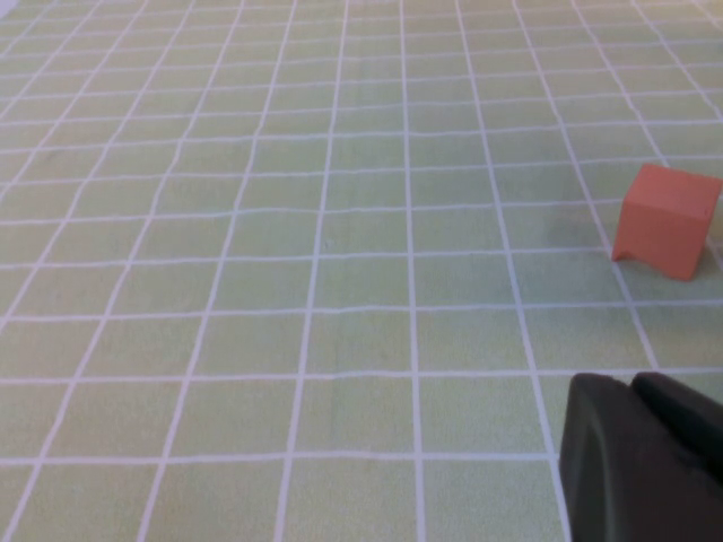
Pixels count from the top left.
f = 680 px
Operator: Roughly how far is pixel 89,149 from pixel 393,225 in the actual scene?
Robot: Measured point to point, pixel 89,149 and pixel 393,225 are 9.0 in apart.
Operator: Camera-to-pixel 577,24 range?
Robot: The picture puts pixel 577,24 at a depth of 22.0 in.
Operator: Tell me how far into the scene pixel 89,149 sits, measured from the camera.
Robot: Pixel 89,149 sits 18.4 in from the camera.
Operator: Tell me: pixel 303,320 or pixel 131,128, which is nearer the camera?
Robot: Of pixel 303,320 and pixel 131,128, the shallower in depth is pixel 303,320.
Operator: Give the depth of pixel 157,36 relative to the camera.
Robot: Along the camera's viewing axis, pixel 157,36 is 24.3 in out.
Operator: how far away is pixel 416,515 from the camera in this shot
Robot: The depth of pixel 416,515 is 9.6 in.
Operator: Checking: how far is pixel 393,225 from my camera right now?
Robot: Looking through the camera, pixel 393,225 is about 14.7 in away.
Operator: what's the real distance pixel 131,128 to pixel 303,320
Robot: The distance of pixel 131,128 from pixel 303,320 is about 9.7 in.
